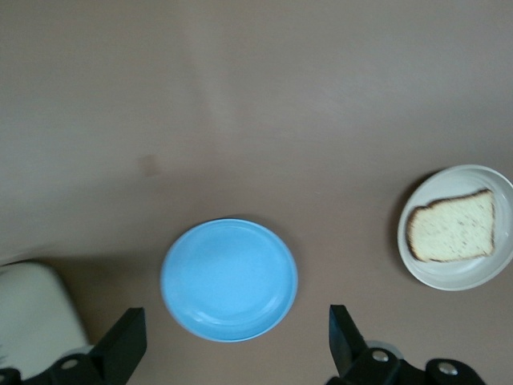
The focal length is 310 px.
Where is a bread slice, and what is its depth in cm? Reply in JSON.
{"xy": [451, 228], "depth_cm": 46.5}
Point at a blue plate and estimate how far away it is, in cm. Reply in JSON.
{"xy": [228, 277], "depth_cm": 47.6}
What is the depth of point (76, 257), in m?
0.463
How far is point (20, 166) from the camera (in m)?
0.432
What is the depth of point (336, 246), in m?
0.486
